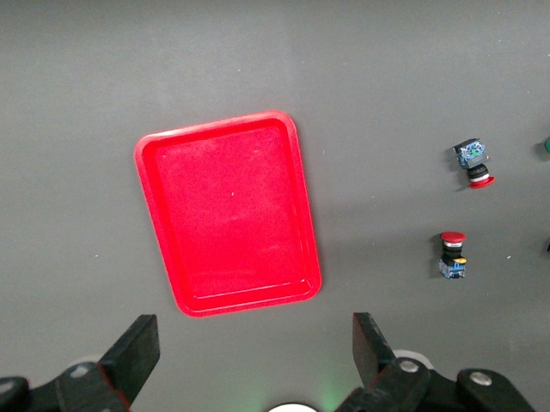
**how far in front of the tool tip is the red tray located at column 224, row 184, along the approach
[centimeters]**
About 42.0 cm, forward only.

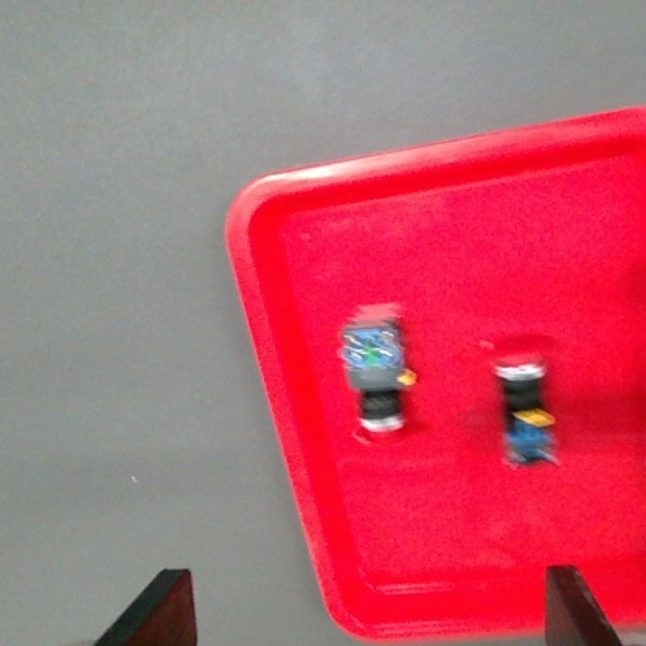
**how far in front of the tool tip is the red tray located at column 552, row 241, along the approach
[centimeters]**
About 20.5 cm, forward only.

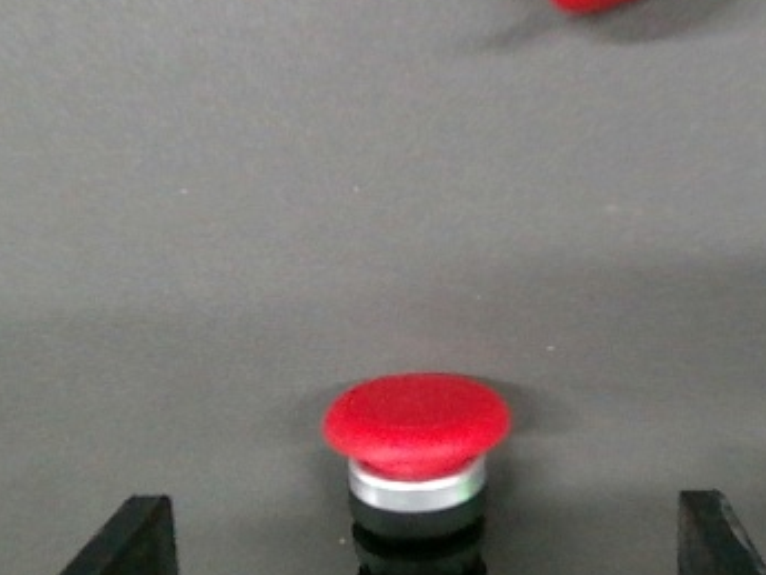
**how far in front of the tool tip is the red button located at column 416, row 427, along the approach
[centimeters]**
About 1.3 cm, forward only.

